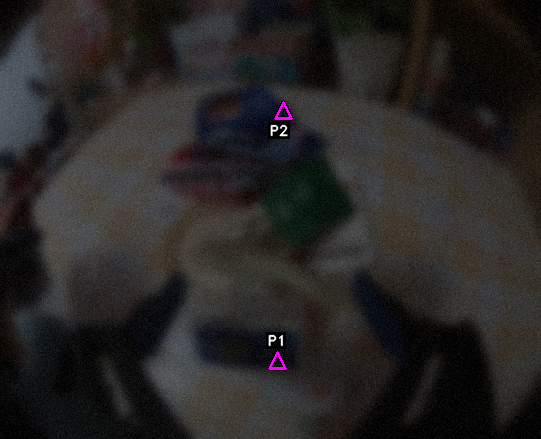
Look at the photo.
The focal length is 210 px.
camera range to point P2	302 millimetres
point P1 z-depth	110 millimetres
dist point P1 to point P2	324 millimetres
